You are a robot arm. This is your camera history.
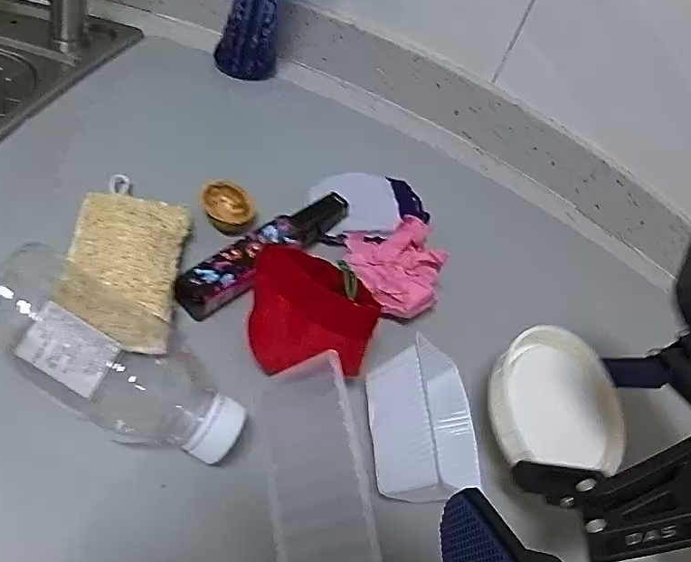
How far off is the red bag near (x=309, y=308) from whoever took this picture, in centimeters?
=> About 26.7 centimeters from the camera.
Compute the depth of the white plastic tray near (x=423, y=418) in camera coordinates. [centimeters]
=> It's roughly 25.3 centimeters from the lens.
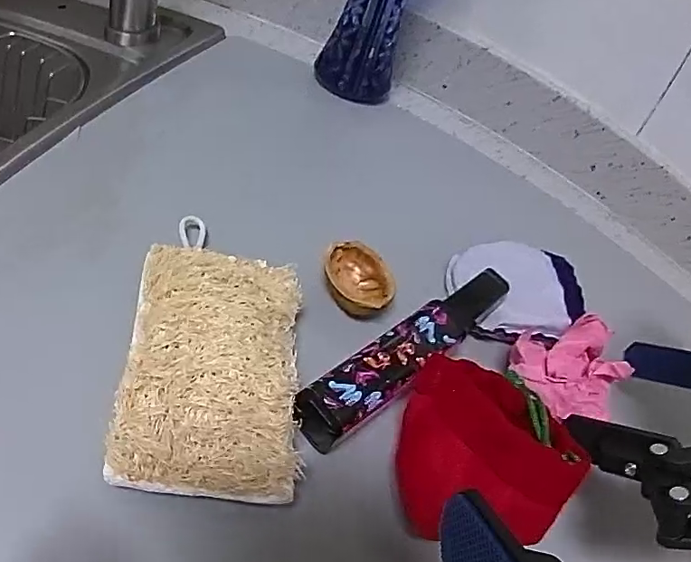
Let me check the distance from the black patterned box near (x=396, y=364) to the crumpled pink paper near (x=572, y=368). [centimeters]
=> 9.2 centimeters or so.
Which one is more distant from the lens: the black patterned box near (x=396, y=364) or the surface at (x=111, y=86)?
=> The surface at (x=111, y=86) is the farther one.
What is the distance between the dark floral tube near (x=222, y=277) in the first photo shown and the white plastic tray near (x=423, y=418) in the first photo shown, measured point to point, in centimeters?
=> It's about 12.8 centimeters.
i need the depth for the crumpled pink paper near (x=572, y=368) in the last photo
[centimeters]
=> Roughly 24.3 centimeters.
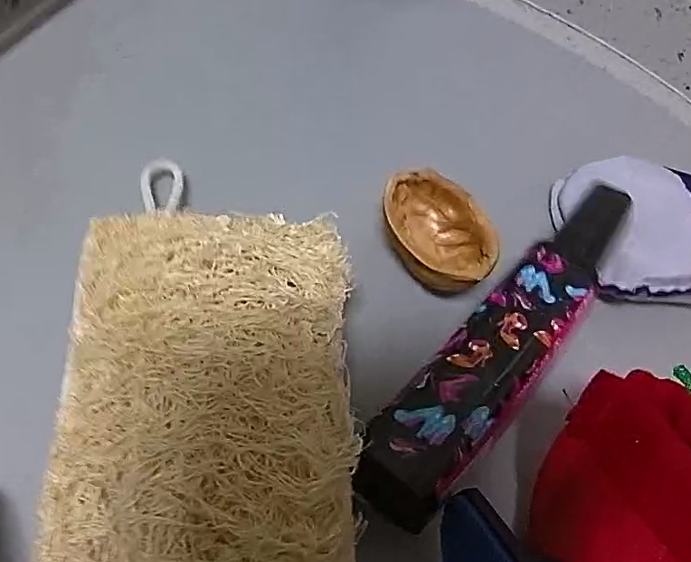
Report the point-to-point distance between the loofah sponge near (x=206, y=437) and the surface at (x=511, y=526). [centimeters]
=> Looks like 8.0 centimeters.
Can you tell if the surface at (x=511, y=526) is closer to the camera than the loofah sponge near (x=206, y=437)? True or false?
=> false
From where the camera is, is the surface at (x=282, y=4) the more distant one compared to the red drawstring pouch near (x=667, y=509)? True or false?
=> true
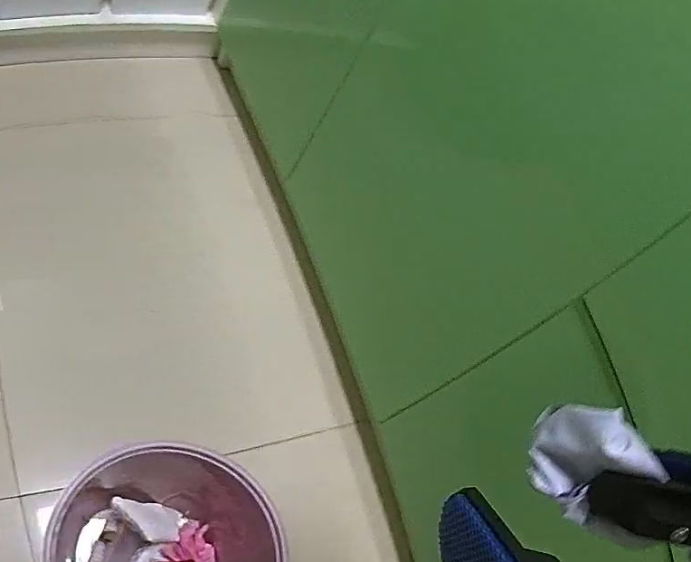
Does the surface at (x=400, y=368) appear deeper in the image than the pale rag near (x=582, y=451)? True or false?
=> true
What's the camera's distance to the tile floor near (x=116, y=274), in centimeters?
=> That's 72.5 centimeters.
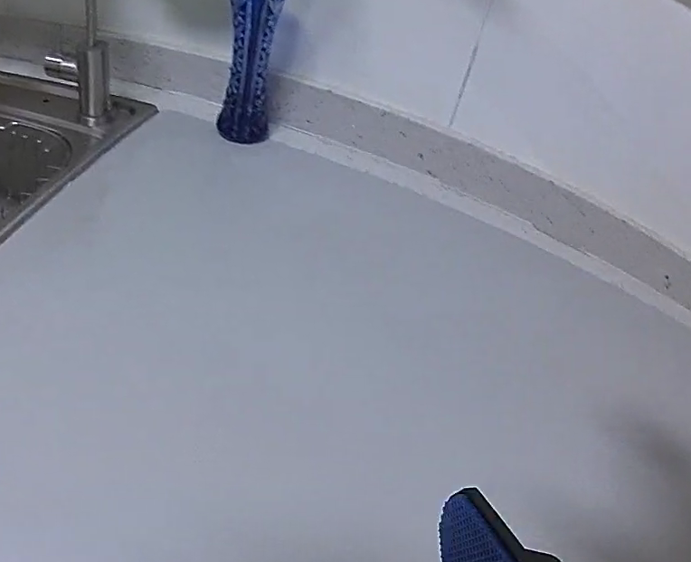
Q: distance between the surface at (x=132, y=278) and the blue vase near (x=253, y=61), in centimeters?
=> 25.4 centimeters or so.
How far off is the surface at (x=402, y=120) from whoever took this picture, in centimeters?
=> About 57.6 centimeters from the camera.
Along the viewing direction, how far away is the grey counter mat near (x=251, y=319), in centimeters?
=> Roughly 40.2 centimeters from the viewpoint.
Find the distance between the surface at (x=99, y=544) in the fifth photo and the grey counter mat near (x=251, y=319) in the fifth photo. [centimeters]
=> Somewhere around 19.5 centimeters.
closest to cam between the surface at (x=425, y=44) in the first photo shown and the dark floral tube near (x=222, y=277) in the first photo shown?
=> That's the dark floral tube near (x=222, y=277) in the first photo shown.
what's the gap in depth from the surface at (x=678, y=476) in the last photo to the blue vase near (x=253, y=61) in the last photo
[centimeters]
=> Estimated 10.1 centimeters.
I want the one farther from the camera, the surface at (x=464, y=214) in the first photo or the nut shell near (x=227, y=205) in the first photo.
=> the surface at (x=464, y=214) in the first photo
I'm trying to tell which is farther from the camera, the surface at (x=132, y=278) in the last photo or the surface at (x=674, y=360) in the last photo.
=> The surface at (x=674, y=360) in the last photo is deeper.
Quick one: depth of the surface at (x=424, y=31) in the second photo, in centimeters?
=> The depth is 38.8 centimeters.
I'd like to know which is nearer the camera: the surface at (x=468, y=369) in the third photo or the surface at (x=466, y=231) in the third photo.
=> The nearer one is the surface at (x=468, y=369) in the third photo.
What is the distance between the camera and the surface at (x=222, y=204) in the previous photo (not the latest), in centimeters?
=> The surface at (x=222, y=204) in the previous photo (not the latest) sits about 86.6 centimeters away.
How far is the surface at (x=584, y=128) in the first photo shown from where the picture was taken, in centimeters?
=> Approximately 46.3 centimeters.
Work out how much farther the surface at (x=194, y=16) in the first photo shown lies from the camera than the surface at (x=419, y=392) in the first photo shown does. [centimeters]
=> The surface at (x=194, y=16) in the first photo shown is 23.3 centimeters farther back.
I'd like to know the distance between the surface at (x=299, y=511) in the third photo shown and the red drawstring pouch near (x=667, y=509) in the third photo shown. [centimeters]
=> Somewhere around 7.4 centimeters.
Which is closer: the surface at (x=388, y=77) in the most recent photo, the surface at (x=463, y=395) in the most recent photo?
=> That's the surface at (x=463, y=395) in the most recent photo.
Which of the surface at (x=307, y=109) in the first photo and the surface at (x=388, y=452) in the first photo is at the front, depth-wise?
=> Closer: the surface at (x=388, y=452) in the first photo
